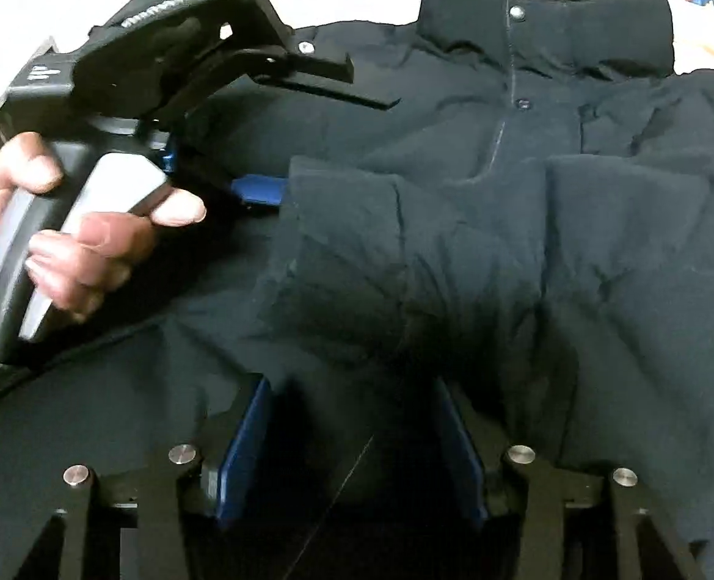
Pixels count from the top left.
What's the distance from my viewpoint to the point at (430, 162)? 8.1 in.
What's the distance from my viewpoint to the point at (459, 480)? 3.2 in.
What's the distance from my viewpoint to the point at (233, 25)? 4.1 in.
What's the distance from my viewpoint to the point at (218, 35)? 4.2 in.
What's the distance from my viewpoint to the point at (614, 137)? 7.3 in.
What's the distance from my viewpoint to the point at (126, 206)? 5.1 in.
